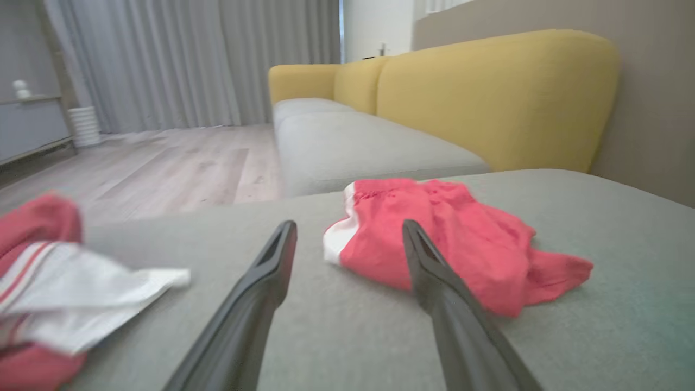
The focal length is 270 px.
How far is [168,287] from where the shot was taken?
0.230 m

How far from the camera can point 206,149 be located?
225.0 centimetres

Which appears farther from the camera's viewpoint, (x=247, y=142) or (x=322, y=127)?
(x=247, y=142)

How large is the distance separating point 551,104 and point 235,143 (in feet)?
7.769

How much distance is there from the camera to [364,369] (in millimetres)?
176

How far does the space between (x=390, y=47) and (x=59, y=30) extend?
10.764ft

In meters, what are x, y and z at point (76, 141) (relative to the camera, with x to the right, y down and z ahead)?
(-2.501, -0.607, 2.338)

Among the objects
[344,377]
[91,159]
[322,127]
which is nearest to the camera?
[344,377]

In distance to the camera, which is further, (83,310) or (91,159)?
(91,159)

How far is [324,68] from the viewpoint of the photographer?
2.634 meters

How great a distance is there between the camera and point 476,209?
0.907 feet

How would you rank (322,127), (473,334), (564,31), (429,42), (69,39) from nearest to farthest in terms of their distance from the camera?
(473,334) < (564,31) < (322,127) < (429,42) < (69,39)

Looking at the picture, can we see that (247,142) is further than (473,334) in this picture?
Yes

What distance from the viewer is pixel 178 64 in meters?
2.950

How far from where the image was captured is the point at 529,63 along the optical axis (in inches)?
26.34

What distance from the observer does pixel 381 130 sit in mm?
1008

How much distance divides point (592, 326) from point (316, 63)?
3732mm

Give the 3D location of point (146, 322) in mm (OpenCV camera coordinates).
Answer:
(-162, 93, 208)

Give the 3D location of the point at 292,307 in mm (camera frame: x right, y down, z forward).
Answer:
(-45, 83, 220)

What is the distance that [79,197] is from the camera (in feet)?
4.487

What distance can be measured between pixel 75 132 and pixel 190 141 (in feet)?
2.961

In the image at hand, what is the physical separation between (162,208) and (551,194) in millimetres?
1476

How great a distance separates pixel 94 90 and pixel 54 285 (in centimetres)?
394.8
